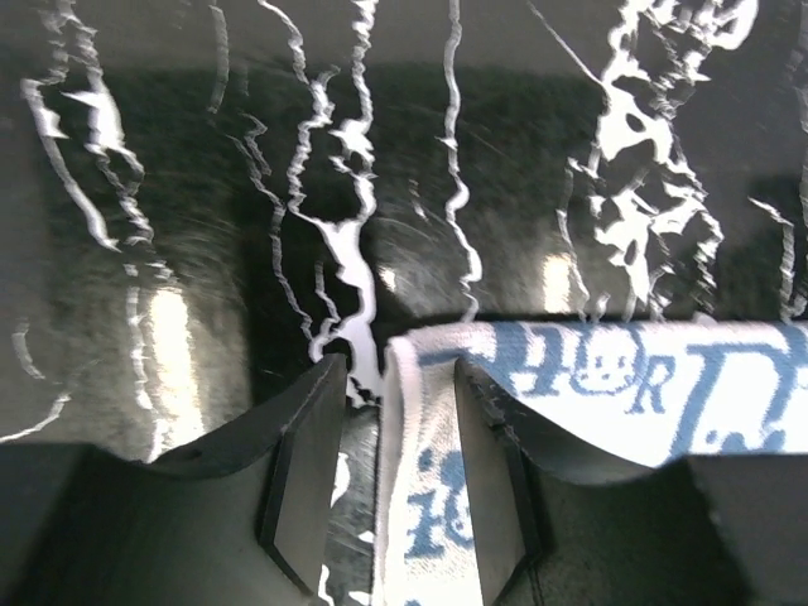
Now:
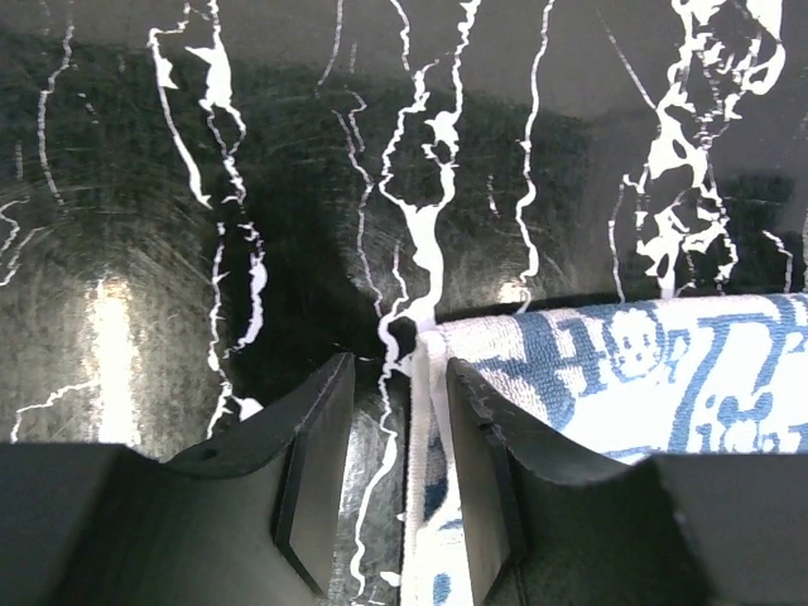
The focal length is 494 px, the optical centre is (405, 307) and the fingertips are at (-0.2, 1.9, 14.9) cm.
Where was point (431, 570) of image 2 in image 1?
[399, 596]
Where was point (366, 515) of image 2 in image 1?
[327, 538]
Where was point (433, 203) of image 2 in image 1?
[352, 218]
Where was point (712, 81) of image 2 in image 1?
[668, 42]
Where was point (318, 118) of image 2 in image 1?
[216, 146]
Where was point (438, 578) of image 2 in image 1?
[408, 604]
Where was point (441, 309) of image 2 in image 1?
[377, 326]
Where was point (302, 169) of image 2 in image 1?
[206, 201]
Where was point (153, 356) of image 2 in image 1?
[84, 401]
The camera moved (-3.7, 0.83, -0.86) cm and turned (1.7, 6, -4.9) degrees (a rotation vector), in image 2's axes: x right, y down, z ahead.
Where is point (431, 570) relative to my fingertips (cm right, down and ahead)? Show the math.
In image 1: (399, 596)
Lens distortion: small
With the camera's turn undone = (399, 596) rotated by (-1.7, -6, 4.9) degrees = (320, 615)
Disparity in x = 320 - 431 = -111 px
Pixels from centre = 320 - 405 = -85 px
Depth = (focal length * move right - pixels from centre * move ahead) / disparity = (494 * (-3.7) - (-85) * (-0.86)) / (-111) = (-1827.8 - 73.1) / (-111) = -1900.9 / (-111) = 17.1 cm
Right of the camera = (x - centre x) * depth / focal length = (431 - 405) * 17.1 / 494 = 0.9 cm
Down from the camera = (y - centre y) * depth / focal length = (570 - 307) * 17.1 / 494 = 9.1 cm
Offset = (right, down, depth) - fingertips = (0.9, 9.1, 17.1) - (-0.2, 1.9, 14.9) = (1.1, 7.2, 2.2) cm
Would closing now pinch that exact spot? no
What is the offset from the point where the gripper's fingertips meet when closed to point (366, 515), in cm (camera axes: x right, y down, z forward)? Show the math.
In image 1: (327, 538)
Lens distortion: small
With the camera's turn undone = (327, 538) rotated by (-1.7, -6, 4.9) degrees = (250, 552)
Disparity in x = 250 - 366 = -116 px
Pixels from centre = 250 - 405 = -155 px
Depth = (focal length * move right - pixels from centre * move ahead) / disparity = (494 * (-3.7) - (-155) * (-0.86)) / (-116) = (-1827.8 - 133.3) / (-116) = -1961.1 / (-116) = 16.9 cm
Right of the camera = (x - centre x) * depth / focal length = (366 - 405) * 16.9 / 494 = -1.3 cm
Down from the camera = (y - centre y) * depth / focal length = (515 - 307) * 16.9 / 494 = 7.1 cm
Offset = (right, down, depth) - fingertips = (-1.3, 7.1, 16.9) - (-0.2, 1.9, 14.9) = (-1.1, 5.2, 2.0) cm
Would closing now pinch that exact spot? no
